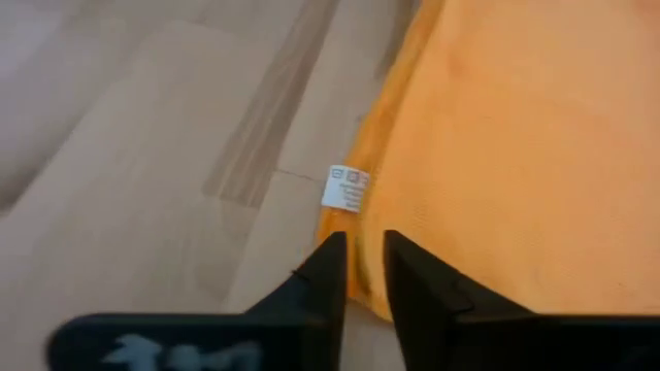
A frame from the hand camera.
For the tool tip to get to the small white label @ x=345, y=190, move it 0.2 inches to the left, 0.1 inches up and 1.7 inches forward.
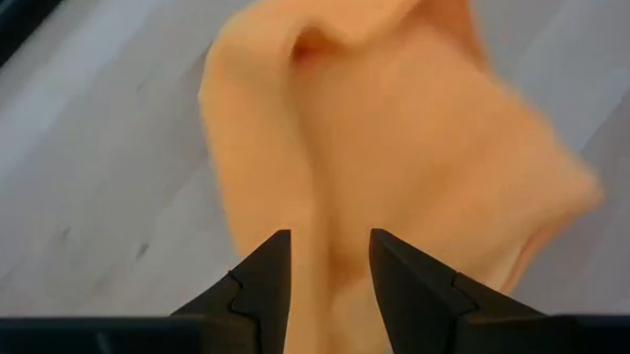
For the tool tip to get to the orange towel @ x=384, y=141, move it 0.9 inches to the right, 1.0 inches up and 1.6 inches forward.
